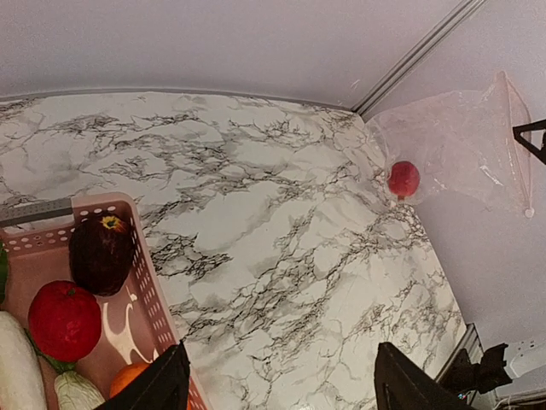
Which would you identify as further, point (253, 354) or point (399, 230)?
point (399, 230)

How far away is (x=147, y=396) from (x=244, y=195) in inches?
15.55

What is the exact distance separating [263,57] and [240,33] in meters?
0.087

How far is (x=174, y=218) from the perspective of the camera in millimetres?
369

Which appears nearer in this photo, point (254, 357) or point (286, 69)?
point (254, 357)

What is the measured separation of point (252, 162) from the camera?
0.491 metres

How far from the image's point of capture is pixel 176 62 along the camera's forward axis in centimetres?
44.8

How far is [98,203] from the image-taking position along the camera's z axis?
242 millimetres

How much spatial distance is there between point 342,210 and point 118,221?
41.8 cm

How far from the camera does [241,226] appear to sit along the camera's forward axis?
16.49 inches

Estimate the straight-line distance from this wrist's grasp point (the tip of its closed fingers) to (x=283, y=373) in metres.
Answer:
0.295

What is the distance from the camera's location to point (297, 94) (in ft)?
2.229

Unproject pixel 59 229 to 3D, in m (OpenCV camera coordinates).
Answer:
(-0.227, 0.019, 0.239)

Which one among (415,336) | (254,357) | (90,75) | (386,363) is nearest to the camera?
(386,363)

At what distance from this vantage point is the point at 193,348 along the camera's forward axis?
301mm

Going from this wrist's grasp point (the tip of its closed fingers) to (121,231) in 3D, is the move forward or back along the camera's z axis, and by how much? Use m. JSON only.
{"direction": "forward", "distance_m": 0.149}

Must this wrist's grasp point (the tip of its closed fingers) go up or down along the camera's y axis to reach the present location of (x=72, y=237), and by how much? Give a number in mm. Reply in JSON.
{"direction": "up", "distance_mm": 27}

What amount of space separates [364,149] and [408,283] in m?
0.361

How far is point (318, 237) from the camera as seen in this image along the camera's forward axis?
488 millimetres

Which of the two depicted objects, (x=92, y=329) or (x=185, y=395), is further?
(x=92, y=329)

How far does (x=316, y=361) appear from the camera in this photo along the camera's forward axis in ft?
1.220

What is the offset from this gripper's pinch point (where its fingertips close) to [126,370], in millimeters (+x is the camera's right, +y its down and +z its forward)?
(-141, 94, 120)

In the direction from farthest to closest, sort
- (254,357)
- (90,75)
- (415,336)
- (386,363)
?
(415,336), (90,75), (254,357), (386,363)

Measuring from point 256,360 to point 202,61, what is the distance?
1.636 ft

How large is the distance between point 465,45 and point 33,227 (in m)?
0.922

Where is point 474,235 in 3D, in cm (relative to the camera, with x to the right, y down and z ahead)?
(51.5, 6.5, 63.4)

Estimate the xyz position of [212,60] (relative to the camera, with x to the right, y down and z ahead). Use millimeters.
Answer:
(-122, -280, 480)
